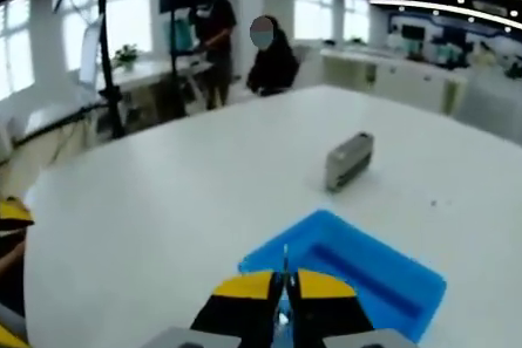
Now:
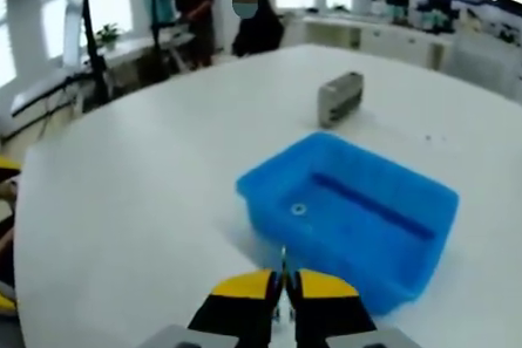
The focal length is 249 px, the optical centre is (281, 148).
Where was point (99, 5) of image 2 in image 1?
[118, 25]
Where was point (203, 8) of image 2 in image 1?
[222, 37]
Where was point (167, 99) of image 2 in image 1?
[179, 142]
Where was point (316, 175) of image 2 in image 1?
[317, 246]
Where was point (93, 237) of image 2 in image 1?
[104, 285]
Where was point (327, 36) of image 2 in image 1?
[344, 69]
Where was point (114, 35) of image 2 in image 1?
[133, 56]
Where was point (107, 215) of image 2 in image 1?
[118, 265]
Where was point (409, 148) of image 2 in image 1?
[413, 215]
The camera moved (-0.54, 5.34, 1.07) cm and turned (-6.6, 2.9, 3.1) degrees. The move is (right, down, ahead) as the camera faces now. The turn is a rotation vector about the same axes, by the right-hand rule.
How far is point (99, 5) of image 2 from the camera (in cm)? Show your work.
In image 1: (118, 25)
Lens distortion: too large to triangulate
Estimated depth ≈ 256.3 cm
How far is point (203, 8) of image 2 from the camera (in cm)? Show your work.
In image 1: (222, 37)
Lens distortion: too large to triangulate
Estimated depth ≈ 201.4 cm
